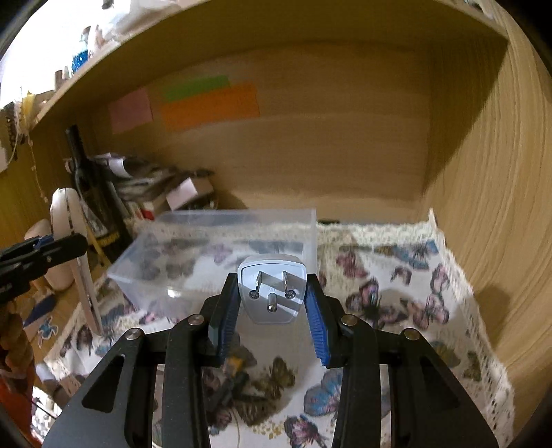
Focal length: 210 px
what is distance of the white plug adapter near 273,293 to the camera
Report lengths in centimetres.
10.7 cm
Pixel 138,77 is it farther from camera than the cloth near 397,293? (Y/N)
Y
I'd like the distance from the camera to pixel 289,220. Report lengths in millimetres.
339 mm
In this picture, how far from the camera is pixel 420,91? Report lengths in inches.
9.4 in
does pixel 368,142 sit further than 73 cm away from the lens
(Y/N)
N
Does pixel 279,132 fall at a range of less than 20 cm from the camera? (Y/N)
N
